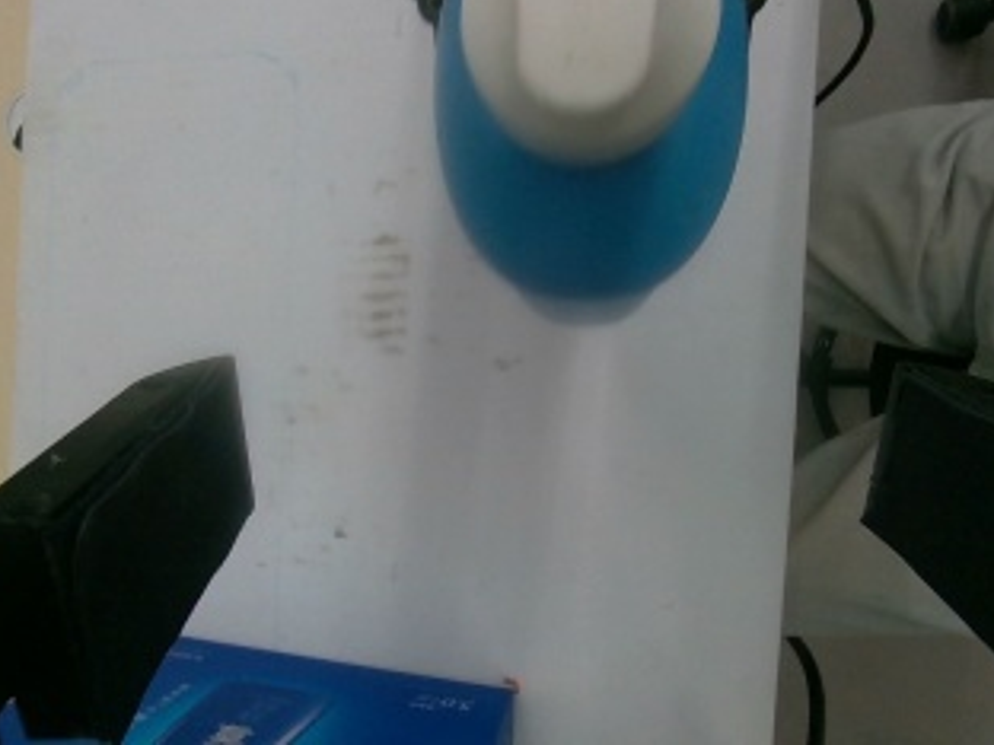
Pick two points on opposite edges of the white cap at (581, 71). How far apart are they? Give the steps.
Physical size ~ 3.0 cm
Edge pixels: (469, 71), (702, 71)
Apparent size = 702 - 469 = 233 px
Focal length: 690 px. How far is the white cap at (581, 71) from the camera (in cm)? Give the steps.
Depth = focal length * physical size / apparent size = 690 * 3.0 / 233 = 8.9 cm
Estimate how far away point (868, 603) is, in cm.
48.7
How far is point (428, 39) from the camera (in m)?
0.410
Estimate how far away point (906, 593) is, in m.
0.476
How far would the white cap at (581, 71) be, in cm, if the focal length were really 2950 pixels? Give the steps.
Depth = focal length * physical size / apparent size = 2950 * 3.0 / 233 = 38.0 cm
